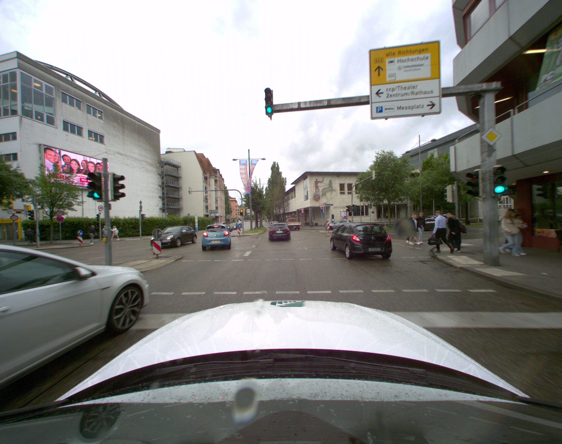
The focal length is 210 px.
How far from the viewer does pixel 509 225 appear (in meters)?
7.94

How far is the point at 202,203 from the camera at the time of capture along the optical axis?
58943 mm

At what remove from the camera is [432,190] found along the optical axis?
25948 mm

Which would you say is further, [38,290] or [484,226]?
[484,226]

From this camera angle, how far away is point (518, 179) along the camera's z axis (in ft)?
31.2

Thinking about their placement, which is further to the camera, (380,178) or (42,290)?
(380,178)

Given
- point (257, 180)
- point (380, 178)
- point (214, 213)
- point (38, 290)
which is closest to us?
point (38, 290)

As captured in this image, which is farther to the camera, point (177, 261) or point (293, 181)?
point (293, 181)

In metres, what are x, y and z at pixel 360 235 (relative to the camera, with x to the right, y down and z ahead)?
(2.80, 0.53, 7.82)

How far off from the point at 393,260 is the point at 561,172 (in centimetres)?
708

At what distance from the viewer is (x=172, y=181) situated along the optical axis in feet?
197

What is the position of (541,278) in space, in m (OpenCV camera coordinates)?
(6.00, 1.33, 4.93)

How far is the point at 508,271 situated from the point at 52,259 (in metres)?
9.24

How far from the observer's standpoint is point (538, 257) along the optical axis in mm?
7053

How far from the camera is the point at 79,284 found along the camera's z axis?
242 centimetres

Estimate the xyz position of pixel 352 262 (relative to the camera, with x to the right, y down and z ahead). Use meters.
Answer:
(2.50, 1.51, 7.80)

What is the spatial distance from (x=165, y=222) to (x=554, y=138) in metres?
37.3

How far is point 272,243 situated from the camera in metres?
15.2

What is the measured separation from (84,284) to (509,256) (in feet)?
38.9

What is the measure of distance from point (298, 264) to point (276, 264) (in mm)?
829

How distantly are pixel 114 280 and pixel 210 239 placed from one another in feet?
29.8

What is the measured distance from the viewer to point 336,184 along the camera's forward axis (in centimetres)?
3957

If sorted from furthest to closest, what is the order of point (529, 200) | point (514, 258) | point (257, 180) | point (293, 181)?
point (293, 181) → point (257, 180) → point (529, 200) → point (514, 258)
